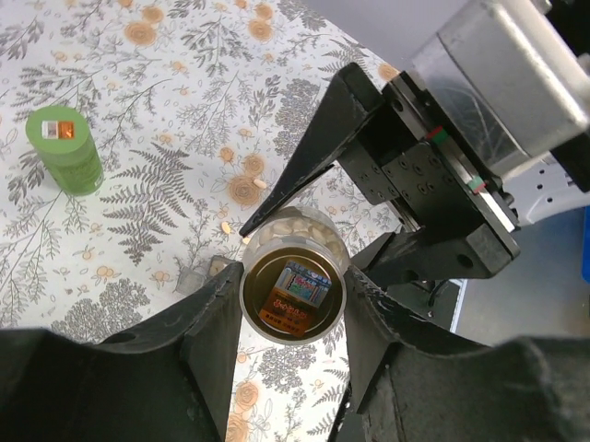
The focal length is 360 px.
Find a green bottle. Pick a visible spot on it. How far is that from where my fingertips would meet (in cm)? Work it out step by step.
Where the fingertips would meet: pixel (291, 271), depth ≈ 14.9 cm
Green bottle: pixel (58, 133), depth ≈ 32.0 cm
Forward = object depth − fingertip depth = 32.0 − 14.9 = 17.1 cm
Right of the fingertips ≈ -21.2 cm
Down from the fingertips ≈ -10.2 cm
Distance = √(forward² + right² + down²) = √(17.1² + (-21.2)² + (-10.2)²) = 29.1 cm
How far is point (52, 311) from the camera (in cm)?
36.9
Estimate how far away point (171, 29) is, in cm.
51.6
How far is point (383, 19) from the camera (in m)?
0.64
